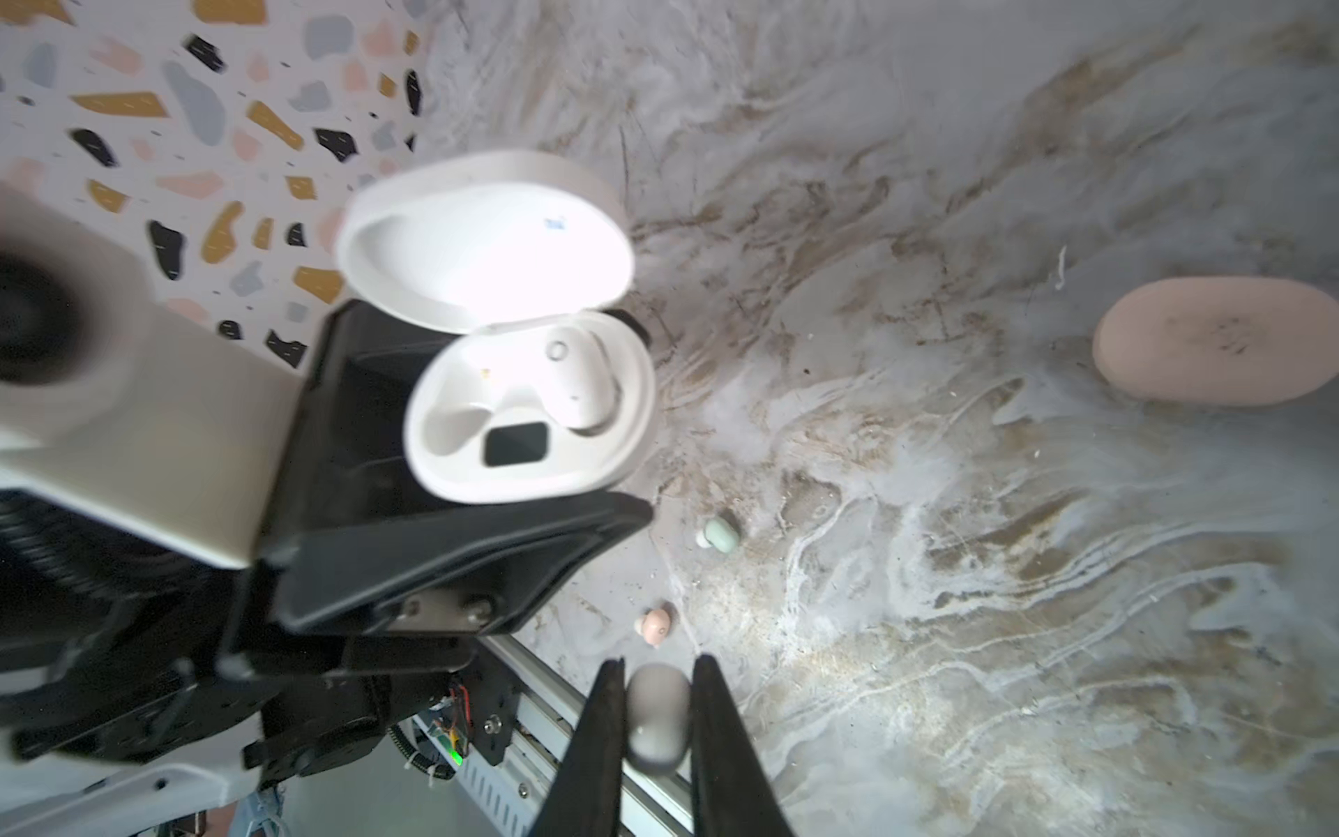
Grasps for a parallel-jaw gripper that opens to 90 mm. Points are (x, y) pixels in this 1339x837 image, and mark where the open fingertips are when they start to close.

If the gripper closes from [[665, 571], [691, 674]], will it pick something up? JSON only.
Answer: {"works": false, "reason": "slips"}

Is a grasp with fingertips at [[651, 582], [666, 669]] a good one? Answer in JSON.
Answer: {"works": true}

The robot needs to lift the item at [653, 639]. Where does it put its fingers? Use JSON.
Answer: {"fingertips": [[647, 593], [672, 658]]}

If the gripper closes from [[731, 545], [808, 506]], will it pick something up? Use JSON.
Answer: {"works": false, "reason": "finger_hits_object"}

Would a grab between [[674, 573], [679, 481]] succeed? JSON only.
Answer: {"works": false, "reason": "misses"}

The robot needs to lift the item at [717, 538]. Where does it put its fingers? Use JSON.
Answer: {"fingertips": [[719, 499], [721, 568]]}

